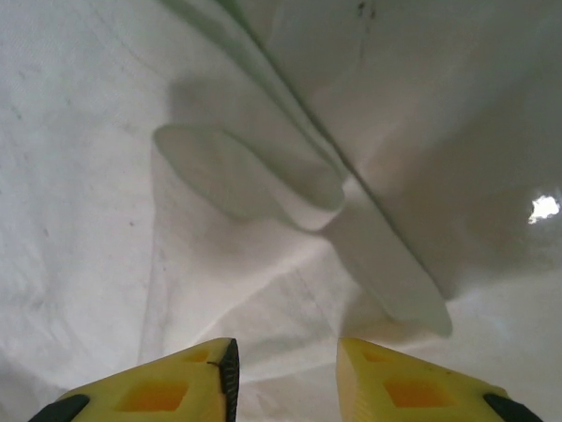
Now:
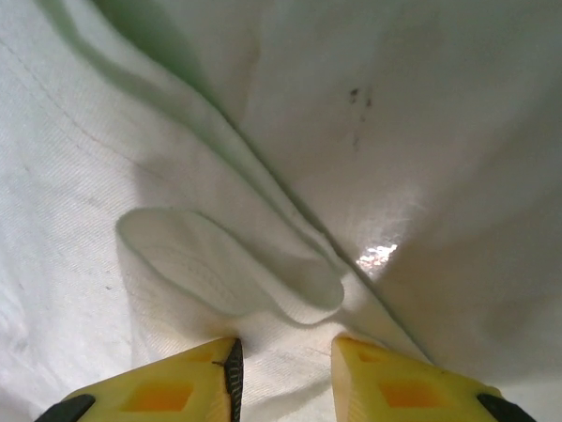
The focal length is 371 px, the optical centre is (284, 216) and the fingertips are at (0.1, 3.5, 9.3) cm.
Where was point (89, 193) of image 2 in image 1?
[126, 118]
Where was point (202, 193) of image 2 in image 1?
[227, 110]
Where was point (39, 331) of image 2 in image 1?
[60, 279]
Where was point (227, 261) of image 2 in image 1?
[247, 175]
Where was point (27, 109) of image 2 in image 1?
[79, 37]
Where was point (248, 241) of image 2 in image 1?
[265, 153]
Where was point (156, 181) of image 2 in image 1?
[187, 101]
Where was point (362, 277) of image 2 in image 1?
[363, 184]
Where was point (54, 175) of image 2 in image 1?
[96, 102]
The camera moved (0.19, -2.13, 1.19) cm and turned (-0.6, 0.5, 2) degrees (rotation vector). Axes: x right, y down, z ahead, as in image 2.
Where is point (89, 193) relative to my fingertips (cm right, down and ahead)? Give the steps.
Same point in image 1: (126, 118)
Lens distortion: small
With the camera's turn undone = (126, 118) rotated by (0.6, -0.5, -2) degrees = (118, 119)
Disparity in y = 119 - 193 = -74 px
Pixels from centre = 119 - 216 = -97 px
Depth = (focal length * move down - pixels from centre * move ahead) / disparity = (371 * (-2.13) - (-97) * 1.19) / (-74) = (-790.23 - (-115.43)) / (-74) = -674.8 / (-74) = 9.1 cm
Right of the camera = (x - centre x) * depth / focal length = (89 - 284) * 9.1 / 371 = -4.8 cm
Down from the camera = (y - centre y) * depth / focal length = (193 - 216) * 9.1 / 371 = -0.6 cm
Offset = (right, down, depth) - fingertips = (-4.8, -0.6, 9.1) - (0.1, 3.5, 9.3) = (-4.9, -4.1, -0.2) cm
Would the fingertips close on that exact spot? no
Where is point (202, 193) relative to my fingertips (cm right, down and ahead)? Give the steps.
Same point in image 1: (227, 110)
Lens distortion: small
With the camera's turn undone = (227, 110) rotated by (0.6, -0.5, -2) degrees = (220, 108)
Disparity in y = 108 - 193 = -85 px
Pixels from centre = 108 - 216 = -108 px
Depth = (focal length * move down - pixels from centre * move ahead) / disparity = (371 * (-2.13) - (-108) * 1.19) / (-85) = (-790.23 - (-128.52)) / (-85) = -661.71 / (-85) = 7.8 cm
Right of the camera = (x - centre x) * depth / focal length = (202 - 284) * 7.8 / 371 = -1.7 cm
Down from the camera = (y - centre y) * depth / focal length = (193 - 216) * 7.8 / 371 = -0.5 cm
Offset = (right, down, depth) - fingertips = (-1.7, -0.5, 7.8) - (0.1, 3.5, 9.3) = (-1.8, -4.0, -1.5) cm
Would the fingertips close on that exact spot? no
